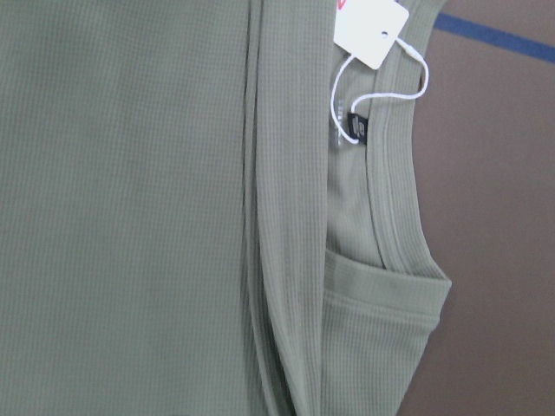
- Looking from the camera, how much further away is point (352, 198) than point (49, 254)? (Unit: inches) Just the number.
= 1.2
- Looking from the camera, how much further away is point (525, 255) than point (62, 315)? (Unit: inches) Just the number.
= 2.0
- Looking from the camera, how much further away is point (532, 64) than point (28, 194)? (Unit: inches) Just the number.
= 2.3
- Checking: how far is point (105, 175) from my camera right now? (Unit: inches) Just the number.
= 7.3
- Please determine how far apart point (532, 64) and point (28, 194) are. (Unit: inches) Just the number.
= 11.0
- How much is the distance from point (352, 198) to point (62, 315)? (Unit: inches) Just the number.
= 5.8
